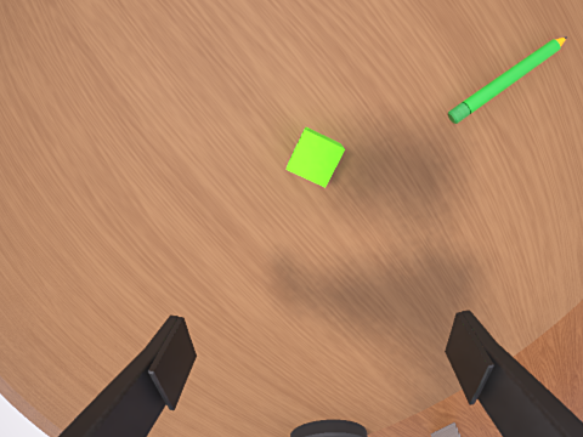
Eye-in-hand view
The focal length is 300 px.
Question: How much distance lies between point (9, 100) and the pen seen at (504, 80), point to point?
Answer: 369 millimetres

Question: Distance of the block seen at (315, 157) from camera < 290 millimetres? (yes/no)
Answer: yes

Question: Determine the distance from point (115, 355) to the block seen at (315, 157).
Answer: 277 millimetres

